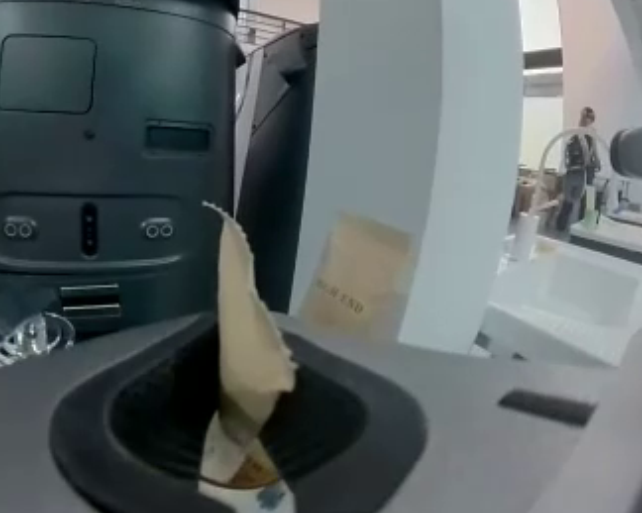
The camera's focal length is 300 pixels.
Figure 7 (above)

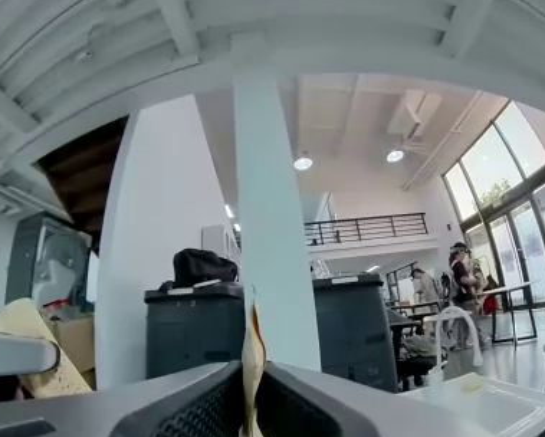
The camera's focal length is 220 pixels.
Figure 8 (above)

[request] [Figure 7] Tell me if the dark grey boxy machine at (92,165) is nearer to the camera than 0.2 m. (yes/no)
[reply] no
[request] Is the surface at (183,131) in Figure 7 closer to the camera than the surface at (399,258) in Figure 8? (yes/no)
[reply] yes
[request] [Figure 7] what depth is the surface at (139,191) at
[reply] 0.406 m
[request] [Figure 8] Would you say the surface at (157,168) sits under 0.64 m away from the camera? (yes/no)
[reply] no
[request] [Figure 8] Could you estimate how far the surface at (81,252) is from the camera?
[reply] 1.470 m
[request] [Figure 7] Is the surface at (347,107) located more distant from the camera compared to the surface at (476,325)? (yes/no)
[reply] no
